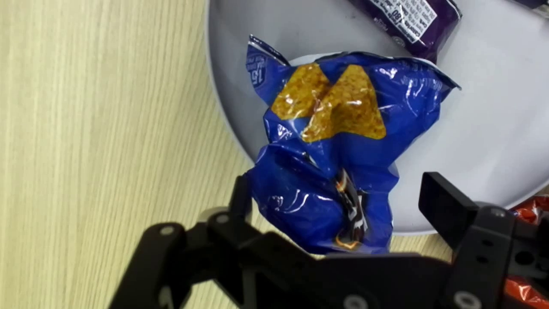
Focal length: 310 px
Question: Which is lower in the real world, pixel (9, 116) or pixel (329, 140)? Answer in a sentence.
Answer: It's pixel (9, 116).

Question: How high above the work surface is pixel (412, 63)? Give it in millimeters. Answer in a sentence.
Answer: It's 44 mm up.

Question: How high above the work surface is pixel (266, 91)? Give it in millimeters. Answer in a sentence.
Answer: Its height is 54 mm.

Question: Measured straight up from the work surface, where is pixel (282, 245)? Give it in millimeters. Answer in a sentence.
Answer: Its height is 137 mm.

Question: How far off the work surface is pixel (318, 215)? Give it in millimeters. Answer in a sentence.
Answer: Its height is 68 mm.

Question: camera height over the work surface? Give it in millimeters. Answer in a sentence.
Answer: It's 217 mm up.

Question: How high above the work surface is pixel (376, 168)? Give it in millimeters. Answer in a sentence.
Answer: It's 49 mm up.

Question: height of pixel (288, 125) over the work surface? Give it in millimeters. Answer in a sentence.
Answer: It's 67 mm up.

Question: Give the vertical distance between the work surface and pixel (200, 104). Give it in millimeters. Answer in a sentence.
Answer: It's 0 mm up.

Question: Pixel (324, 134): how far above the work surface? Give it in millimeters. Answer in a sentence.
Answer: Its height is 73 mm.

